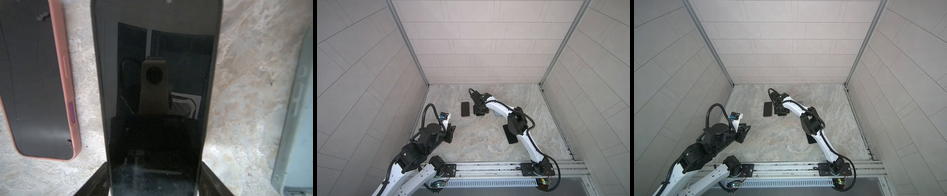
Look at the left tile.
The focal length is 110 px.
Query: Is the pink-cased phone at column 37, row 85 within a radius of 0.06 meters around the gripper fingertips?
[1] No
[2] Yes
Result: 1
